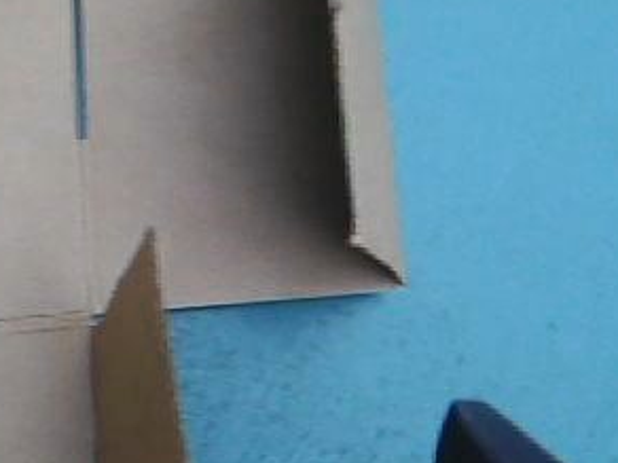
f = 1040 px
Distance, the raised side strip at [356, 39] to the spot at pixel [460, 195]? 7.5 cm
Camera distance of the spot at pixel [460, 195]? 38.1 cm
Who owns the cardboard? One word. Unknown
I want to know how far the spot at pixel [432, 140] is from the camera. 38.3 cm
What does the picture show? A partly unfolded piece of brown cardboard with raised flaps lies on a blue surface, with a dark, blurry shape at the bottom edge.
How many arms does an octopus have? An octopus has eight arms.
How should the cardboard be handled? Grip it gently by an edge and fold it only along its creases so it doesn't bend or tear.
